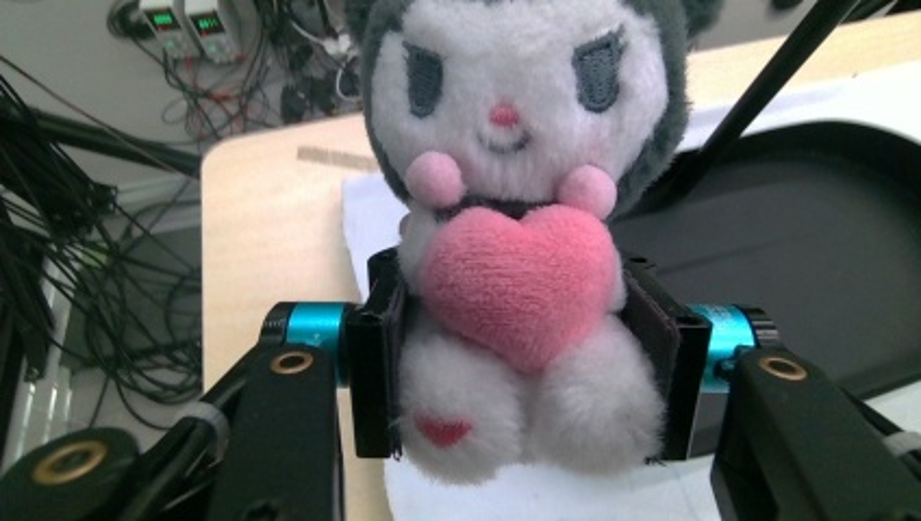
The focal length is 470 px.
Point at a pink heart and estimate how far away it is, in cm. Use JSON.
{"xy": [515, 287], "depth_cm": 5.7}
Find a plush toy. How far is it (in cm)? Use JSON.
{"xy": [526, 111], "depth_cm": 6.5}
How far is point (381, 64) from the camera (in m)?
0.07
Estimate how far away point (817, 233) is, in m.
0.29
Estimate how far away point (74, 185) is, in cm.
95.5
